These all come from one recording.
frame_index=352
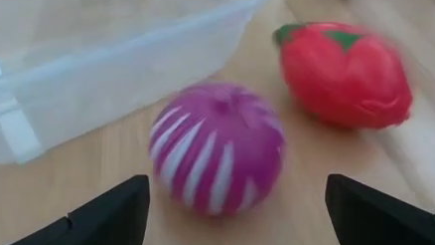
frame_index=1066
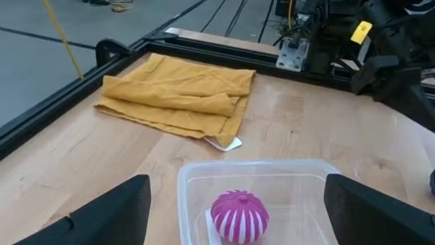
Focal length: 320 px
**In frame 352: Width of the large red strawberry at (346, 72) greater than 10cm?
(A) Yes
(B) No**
B

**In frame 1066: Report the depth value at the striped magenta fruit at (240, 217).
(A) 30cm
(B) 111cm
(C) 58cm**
A

